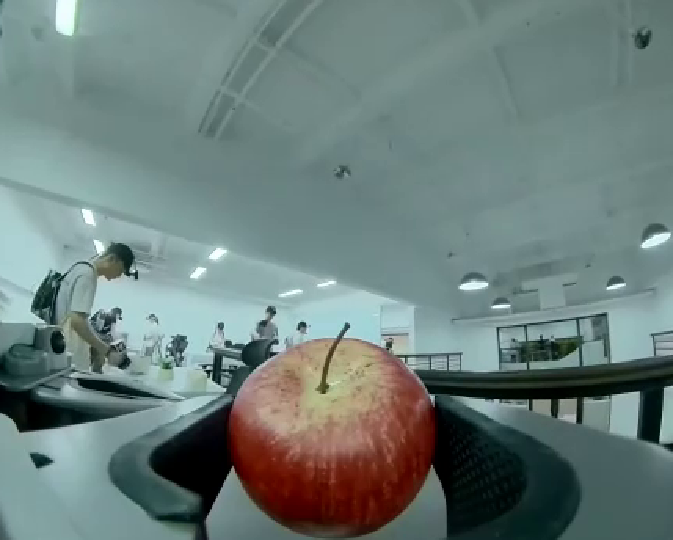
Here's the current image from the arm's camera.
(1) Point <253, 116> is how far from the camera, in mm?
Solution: 2494
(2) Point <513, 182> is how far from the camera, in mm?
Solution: 3033
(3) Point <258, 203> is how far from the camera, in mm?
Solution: 2948
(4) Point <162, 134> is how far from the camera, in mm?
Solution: 2204
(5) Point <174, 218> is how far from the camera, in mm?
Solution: 2285
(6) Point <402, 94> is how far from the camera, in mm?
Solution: 2251
